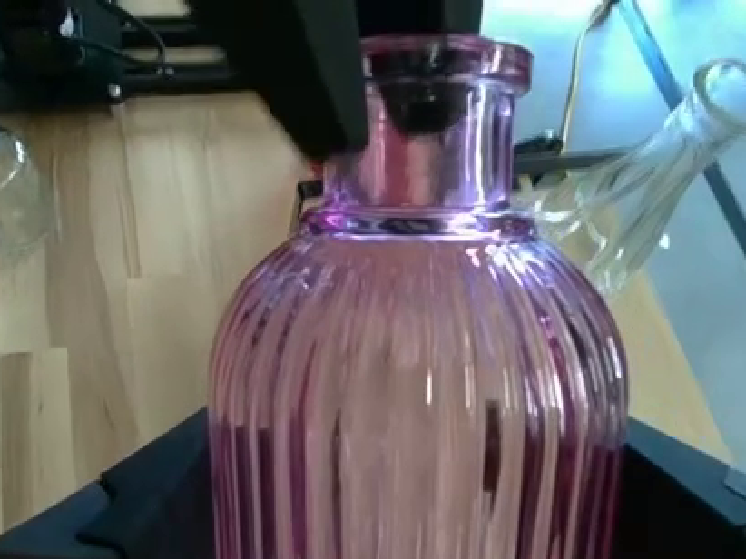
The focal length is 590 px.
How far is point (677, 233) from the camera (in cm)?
167.1
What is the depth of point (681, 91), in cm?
189.2
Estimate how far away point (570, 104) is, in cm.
178.6
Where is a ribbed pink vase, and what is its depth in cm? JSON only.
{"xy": [420, 372], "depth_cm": 6.5}
